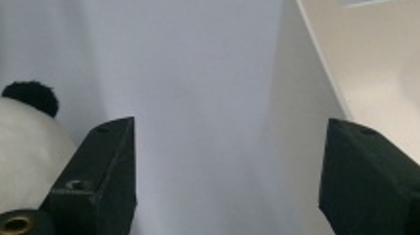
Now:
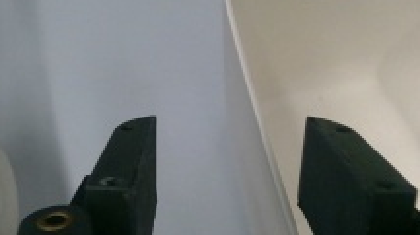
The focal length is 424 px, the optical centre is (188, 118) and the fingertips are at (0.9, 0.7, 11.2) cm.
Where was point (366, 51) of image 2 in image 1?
[390, 56]
